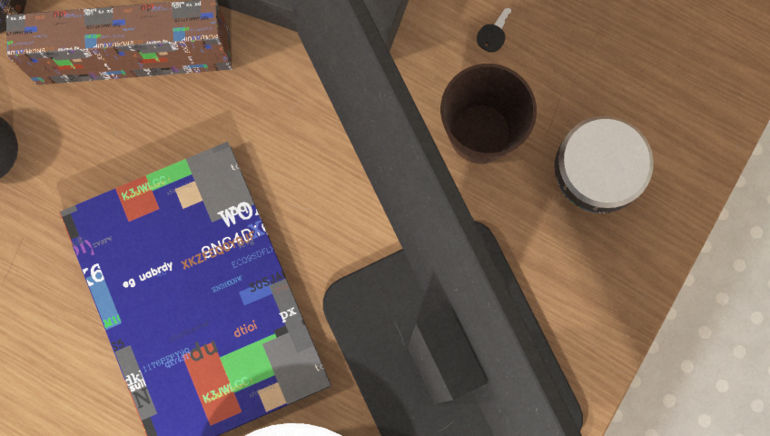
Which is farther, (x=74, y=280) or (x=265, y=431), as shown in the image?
(x=74, y=280)

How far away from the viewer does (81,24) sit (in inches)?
38.18

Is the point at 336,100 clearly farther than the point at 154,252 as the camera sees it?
No

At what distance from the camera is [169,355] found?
0.988 metres

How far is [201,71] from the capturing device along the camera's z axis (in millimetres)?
1051

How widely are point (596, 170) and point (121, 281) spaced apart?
0.435 metres

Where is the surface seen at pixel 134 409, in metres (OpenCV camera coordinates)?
(-0.223, 0.170, 1.000)

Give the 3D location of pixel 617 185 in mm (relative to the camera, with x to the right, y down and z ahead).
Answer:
(208, -29, 999)

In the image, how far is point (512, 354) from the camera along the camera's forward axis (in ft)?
1.842

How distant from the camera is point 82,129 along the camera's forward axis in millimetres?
1044

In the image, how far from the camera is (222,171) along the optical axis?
101.6cm

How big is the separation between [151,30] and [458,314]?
414 millimetres

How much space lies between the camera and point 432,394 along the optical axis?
949 millimetres

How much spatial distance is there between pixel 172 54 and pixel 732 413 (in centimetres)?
105.5

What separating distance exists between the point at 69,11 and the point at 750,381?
3.774 ft

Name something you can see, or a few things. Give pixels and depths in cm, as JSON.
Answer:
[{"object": "cup", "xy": [488, 112], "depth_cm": 104.3}, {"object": "key", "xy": [493, 34], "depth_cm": 105.7}]

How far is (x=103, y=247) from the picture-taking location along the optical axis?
100.4 cm

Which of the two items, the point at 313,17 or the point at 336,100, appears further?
the point at 336,100
